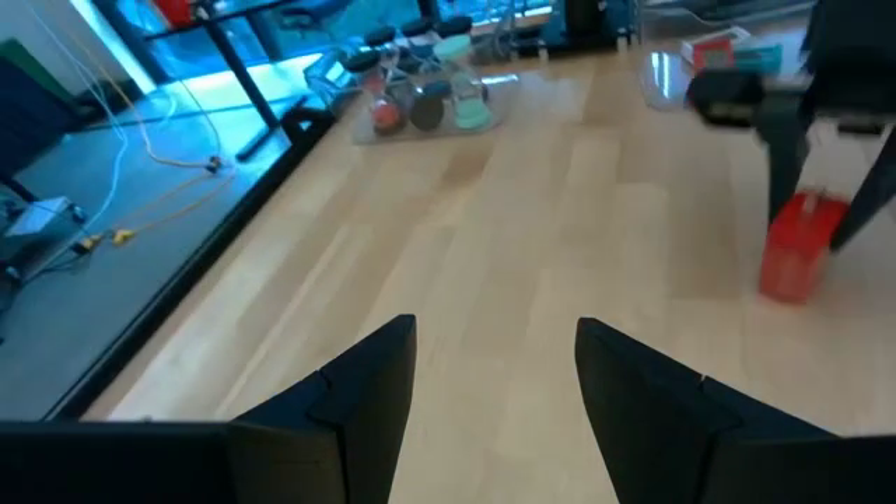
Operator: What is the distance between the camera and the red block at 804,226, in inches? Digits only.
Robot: 10.3
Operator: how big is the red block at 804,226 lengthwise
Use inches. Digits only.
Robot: 2.8
